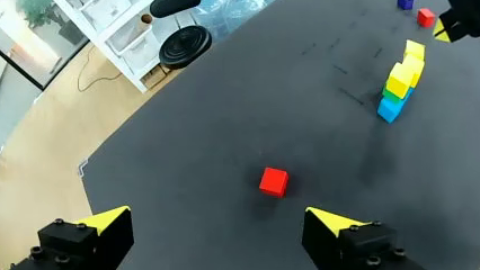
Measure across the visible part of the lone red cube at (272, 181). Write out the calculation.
Physical span ≈ 3.8 cm
Endpoints: (260, 178), (288, 185)
Apparent span = √((288 − 260)² + (185 − 178)²) = 29 px
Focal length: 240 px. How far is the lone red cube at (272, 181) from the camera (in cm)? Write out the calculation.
Depth = focal length × physical span / apparent span = 240 × 3.8 / 29 = 31.4 cm
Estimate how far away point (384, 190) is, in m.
0.26
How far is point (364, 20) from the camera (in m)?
0.41
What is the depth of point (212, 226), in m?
0.33
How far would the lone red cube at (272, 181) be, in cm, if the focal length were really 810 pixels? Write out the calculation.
Depth = focal length × physical span / apparent span = 810 × 3.8 / 29 = 106.1 cm
